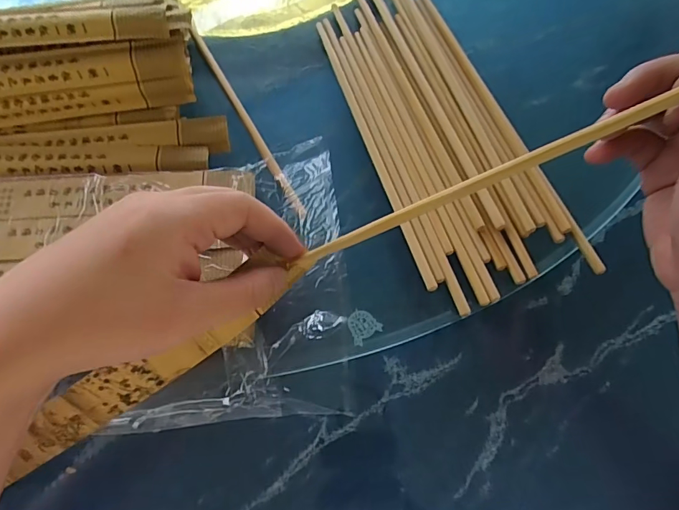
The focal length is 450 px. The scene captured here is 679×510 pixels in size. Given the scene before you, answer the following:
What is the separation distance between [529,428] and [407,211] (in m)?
0.183

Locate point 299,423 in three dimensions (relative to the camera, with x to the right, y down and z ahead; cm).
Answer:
(-2.8, 11.5, 30.6)

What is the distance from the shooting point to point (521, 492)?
11.61 inches

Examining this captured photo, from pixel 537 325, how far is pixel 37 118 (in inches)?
15.88

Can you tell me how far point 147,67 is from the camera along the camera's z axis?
1.057ft

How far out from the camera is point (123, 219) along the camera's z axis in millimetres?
193

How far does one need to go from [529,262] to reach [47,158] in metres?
0.352

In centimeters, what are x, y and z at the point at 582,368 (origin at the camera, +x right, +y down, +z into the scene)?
(17.6, 8.2, 32.4)

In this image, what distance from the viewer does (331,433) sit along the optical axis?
305 mm

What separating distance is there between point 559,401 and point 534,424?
0.026 m

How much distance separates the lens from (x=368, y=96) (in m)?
0.365

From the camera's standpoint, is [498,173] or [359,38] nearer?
[498,173]

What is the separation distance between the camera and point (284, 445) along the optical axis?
301mm

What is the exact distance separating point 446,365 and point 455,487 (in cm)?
7.9

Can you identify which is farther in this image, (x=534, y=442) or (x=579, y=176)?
(x=579, y=176)

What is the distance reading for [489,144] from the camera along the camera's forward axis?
0.340 m

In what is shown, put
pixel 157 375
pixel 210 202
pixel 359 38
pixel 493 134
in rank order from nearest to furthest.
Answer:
pixel 210 202
pixel 157 375
pixel 493 134
pixel 359 38

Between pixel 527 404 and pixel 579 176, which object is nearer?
pixel 527 404

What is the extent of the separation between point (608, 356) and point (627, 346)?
0.66 inches

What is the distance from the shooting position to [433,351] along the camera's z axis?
1.074 feet

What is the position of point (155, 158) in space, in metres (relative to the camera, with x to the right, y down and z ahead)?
(-0.137, -0.072, 0.332)

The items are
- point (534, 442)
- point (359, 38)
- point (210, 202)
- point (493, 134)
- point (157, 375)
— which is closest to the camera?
point (210, 202)

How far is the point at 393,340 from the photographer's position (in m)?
0.294
